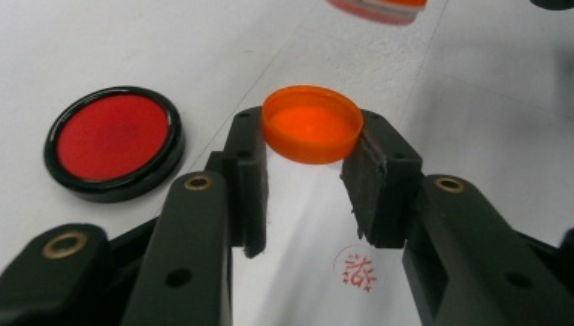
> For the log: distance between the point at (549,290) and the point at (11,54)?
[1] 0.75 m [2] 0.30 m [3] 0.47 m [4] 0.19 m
[2]
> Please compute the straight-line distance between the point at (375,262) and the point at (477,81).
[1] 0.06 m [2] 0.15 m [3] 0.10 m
[2]
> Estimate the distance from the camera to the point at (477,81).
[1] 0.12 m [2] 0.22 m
[2]
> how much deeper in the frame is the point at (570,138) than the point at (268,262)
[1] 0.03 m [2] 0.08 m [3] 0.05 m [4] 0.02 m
[3]
